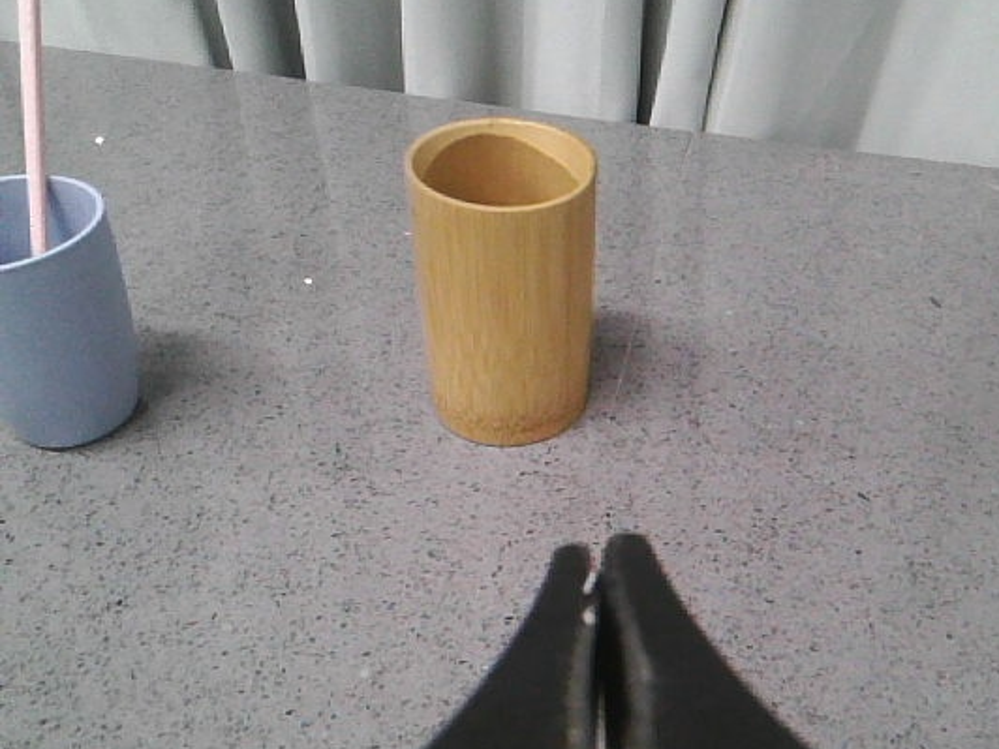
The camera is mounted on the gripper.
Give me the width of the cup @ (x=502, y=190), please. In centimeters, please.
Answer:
7.4 centimeters
